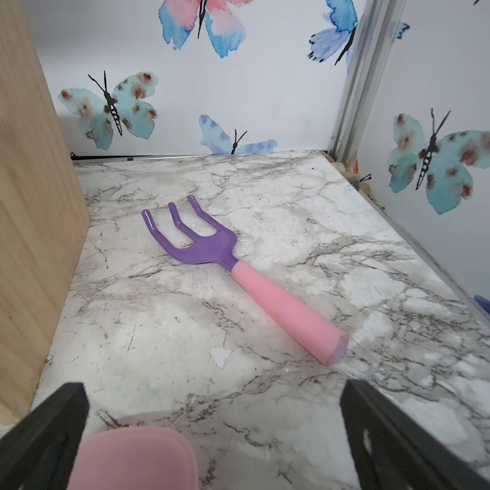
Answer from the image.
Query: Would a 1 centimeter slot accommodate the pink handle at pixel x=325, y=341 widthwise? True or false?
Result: false
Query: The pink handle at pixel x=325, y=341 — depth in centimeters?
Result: 18.7 centimeters
